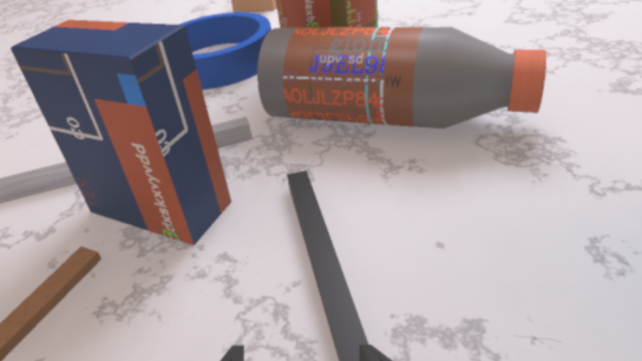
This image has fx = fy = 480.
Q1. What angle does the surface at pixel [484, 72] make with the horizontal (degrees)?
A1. 56

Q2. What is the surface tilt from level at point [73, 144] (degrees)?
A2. 90

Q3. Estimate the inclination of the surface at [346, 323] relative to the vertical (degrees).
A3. 90

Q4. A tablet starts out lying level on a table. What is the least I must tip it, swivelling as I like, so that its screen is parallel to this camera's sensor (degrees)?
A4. 52

